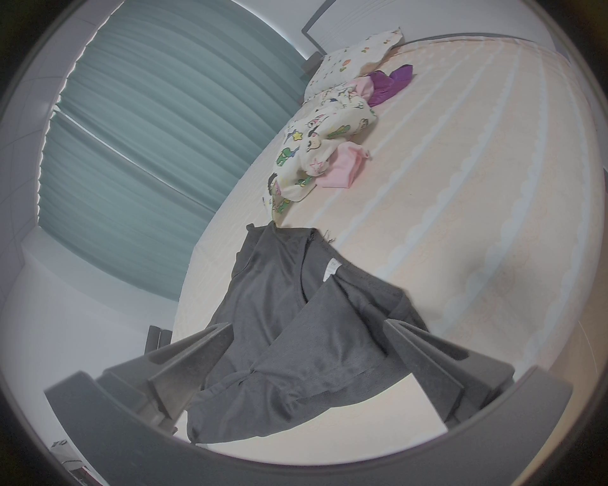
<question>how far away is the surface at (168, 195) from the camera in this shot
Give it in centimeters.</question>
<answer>129.8 centimeters</answer>
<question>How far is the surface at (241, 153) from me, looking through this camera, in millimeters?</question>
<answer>1352 millimeters</answer>
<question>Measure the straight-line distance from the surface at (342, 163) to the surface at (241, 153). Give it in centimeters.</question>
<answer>144.6 centimeters</answer>
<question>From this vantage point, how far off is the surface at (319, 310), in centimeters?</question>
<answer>18.5 centimeters</answer>
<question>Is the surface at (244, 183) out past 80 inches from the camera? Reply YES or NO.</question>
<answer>NO</answer>
